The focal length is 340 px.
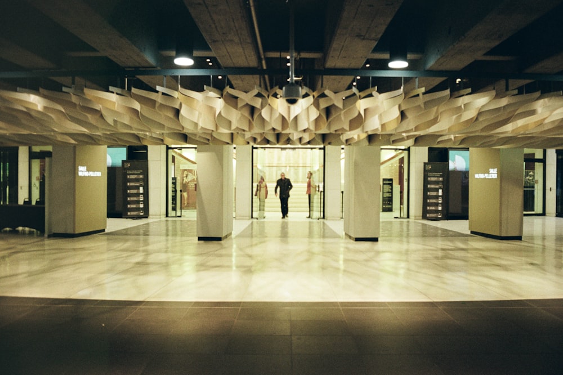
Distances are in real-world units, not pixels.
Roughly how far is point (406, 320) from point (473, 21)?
336cm

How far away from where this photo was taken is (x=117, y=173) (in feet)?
48.0

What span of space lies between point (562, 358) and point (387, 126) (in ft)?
12.5

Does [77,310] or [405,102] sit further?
[405,102]

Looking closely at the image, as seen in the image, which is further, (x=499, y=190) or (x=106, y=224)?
(x=106, y=224)

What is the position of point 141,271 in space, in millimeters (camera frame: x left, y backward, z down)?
(2179, -5316, 1302)

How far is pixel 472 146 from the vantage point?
24.9 ft

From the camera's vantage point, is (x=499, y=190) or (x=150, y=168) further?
(x=150, y=168)

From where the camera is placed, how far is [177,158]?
15.9m

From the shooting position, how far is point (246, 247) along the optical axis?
7.50 meters

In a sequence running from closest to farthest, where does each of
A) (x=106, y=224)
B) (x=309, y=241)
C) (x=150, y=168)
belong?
(x=309, y=241) < (x=106, y=224) < (x=150, y=168)

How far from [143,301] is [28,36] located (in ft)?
13.7

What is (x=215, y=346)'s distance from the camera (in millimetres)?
2822

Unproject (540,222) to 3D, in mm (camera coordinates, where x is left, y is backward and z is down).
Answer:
(-9828, -12938, 1334)

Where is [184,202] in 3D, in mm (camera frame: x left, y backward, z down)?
(4995, -17656, 801)

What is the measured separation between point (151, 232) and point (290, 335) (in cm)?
764

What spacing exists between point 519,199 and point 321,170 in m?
7.36

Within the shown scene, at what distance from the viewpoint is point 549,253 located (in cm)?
698

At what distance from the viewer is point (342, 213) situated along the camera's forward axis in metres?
14.2

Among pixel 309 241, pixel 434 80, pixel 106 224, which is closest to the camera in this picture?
pixel 434 80

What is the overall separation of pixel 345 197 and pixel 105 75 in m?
6.22

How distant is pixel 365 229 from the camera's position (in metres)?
8.41

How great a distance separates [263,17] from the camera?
522cm
